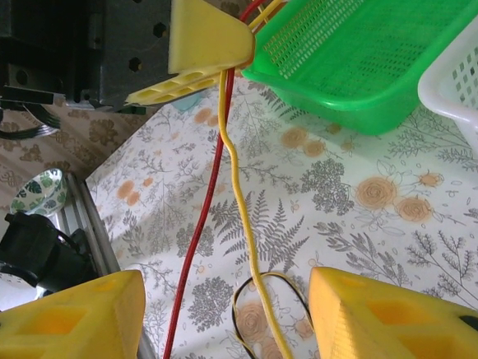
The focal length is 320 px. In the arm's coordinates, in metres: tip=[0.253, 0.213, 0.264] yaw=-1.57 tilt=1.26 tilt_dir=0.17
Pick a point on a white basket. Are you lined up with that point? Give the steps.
White basket: at (452, 83)
Spot straight below the gripper: below the picture
Offset right in the picture: about 0.152 m
Offset up in the picture: about 0.208 m
Picture right, in the arm's axes = (cos(yaw), sin(yaw)) = (cos(-1.57), sin(-1.57)) = (0.001, -1.000)
Picture up, in the arm's axes = (-sin(yaw), cos(yaw)) = (1.000, 0.001)
Move = offset right * picture right + offset up * picture up = 0.152 * (0.001, -1.000) + 0.208 * (1.000, 0.001) = (0.208, -0.152) m
Target = tip + move = (0.253, 0.213) + (0.208, -0.152) = (0.461, 0.061) m
Length of the move = sqrt(0.208^2 + (-0.152)^2) = 0.258 m
Lined up (within 0.02 m)? 0.258 >= 0.02, so no
